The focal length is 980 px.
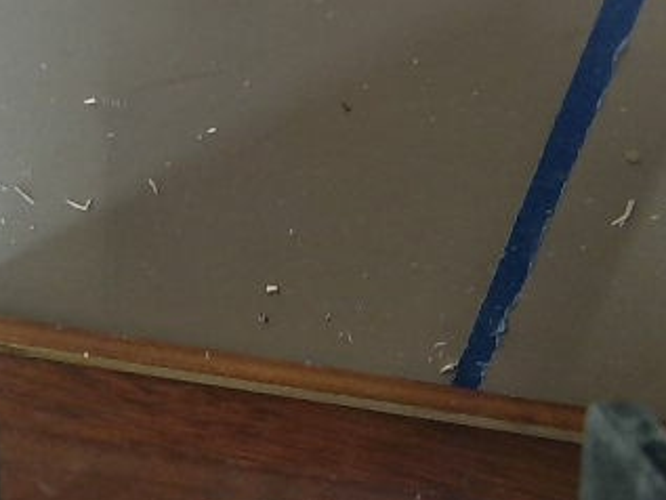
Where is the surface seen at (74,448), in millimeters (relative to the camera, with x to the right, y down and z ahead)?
(-78, 60, 294)

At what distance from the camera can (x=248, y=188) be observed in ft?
0.969

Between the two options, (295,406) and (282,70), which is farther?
(295,406)

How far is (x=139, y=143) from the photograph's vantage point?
28.6 cm

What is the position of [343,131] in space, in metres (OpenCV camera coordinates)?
(0.003, -0.034, 0.282)

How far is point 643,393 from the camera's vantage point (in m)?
0.343

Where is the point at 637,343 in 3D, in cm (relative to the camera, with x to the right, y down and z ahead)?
(9.6, 2.9, 32.9)

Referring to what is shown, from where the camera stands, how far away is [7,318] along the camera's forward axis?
12.92 inches

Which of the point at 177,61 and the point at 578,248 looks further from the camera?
the point at 578,248

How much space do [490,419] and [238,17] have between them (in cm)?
15.9

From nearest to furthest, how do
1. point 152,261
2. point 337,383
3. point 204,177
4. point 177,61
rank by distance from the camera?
point 177,61 → point 204,177 → point 152,261 → point 337,383

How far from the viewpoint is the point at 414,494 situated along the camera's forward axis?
0.311m

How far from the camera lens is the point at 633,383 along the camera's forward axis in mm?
340

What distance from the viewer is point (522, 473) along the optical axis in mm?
325

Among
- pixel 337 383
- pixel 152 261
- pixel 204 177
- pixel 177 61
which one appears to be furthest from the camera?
pixel 337 383

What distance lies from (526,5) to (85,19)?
0.118 m

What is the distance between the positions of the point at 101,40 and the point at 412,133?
92 millimetres

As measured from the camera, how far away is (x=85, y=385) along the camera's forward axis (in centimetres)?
31.4

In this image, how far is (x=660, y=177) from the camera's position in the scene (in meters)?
0.290

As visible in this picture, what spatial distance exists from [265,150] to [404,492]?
11.3 cm

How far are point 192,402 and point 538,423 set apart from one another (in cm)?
11.4

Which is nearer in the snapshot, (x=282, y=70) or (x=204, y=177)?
(x=282, y=70)

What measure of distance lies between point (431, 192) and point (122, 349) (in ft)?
0.383
